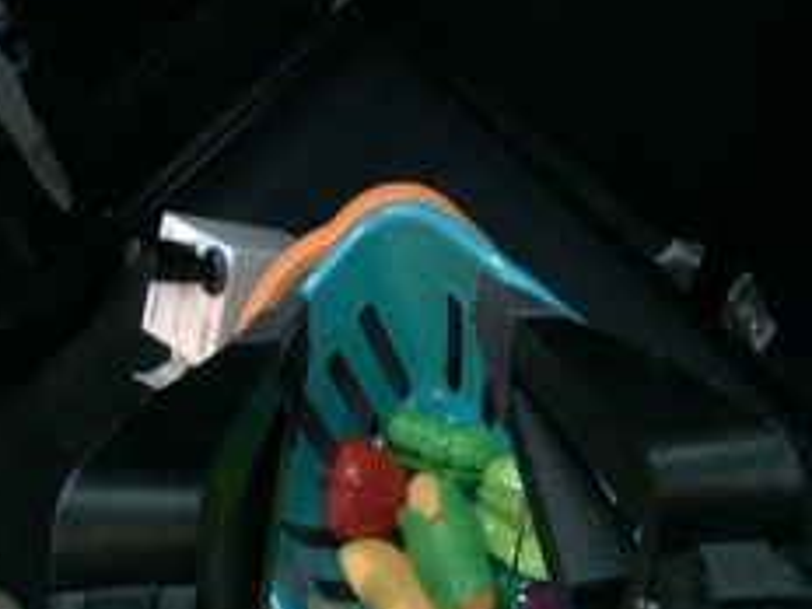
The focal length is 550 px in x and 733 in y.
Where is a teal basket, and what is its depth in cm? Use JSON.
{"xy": [390, 309], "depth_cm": 37.2}
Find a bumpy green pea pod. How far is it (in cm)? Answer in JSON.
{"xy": [418, 439], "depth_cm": 37.9}
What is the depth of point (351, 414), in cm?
39.1
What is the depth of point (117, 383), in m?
0.507
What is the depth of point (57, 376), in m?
0.530
